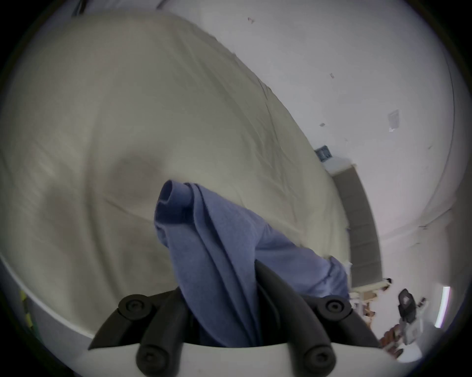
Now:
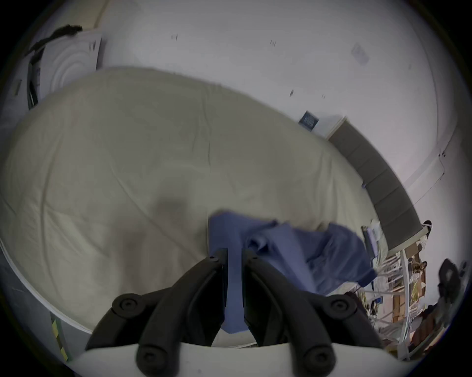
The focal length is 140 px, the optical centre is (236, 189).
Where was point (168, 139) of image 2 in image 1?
[259, 149]
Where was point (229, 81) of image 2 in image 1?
[277, 89]
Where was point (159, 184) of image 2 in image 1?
[262, 200]
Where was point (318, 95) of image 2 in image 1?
[342, 137]
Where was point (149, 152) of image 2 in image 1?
[249, 158]
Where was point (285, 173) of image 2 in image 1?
[313, 206]
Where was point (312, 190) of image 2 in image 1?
[322, 224]
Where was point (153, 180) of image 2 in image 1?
[257, 194]
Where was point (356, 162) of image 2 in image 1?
[348, 206]
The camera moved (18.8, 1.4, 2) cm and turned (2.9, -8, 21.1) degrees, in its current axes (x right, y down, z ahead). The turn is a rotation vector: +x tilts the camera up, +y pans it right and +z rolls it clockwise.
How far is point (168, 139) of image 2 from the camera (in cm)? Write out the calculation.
Same point in image 1: (259, 149)
Lens distortion: too large to triangulate
Depth: about 24.7 cm
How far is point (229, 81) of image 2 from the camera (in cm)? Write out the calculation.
Same point in image 1: (277, 89)
Lens distortion: too large to triangulate
Depth: about 81.9 cm
